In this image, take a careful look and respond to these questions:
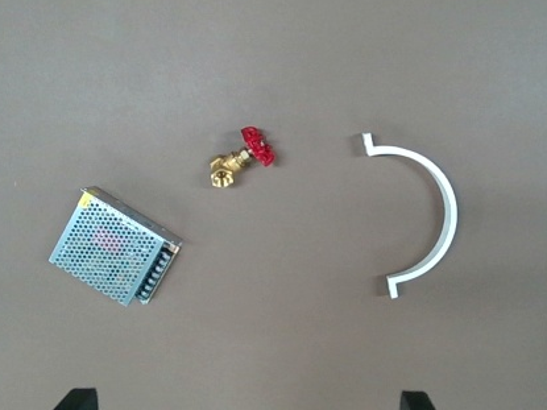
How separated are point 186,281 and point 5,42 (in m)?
0.36

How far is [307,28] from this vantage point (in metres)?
0.59

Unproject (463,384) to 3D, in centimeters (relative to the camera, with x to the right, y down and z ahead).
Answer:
(24.4, 23.0, 64.1)

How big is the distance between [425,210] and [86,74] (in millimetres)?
436

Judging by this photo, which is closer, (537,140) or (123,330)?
(537,140)

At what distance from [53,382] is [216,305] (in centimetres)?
25.1

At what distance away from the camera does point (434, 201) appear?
61.0 centimetres

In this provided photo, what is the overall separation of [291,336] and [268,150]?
0.24m

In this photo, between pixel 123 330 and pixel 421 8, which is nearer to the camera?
pixel 421 8

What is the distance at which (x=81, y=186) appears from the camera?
2.084 feet

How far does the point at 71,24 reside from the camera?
60.8cm

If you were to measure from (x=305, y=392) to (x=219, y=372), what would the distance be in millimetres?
115

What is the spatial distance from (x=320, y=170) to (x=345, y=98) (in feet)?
0.29

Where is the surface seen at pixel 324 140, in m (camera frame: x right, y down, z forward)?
(0.061, -0.076, 0.609)

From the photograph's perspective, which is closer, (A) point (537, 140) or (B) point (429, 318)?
(A) point (537, 140)

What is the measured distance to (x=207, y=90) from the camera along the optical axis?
0.61 m

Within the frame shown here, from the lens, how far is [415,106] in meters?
0.60

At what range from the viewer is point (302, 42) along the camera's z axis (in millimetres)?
595

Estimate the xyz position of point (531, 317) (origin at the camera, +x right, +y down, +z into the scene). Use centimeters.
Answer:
(32.2, 14.0, 62.3)

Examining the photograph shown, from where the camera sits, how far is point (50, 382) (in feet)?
2.22

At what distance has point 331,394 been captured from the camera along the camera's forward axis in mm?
654
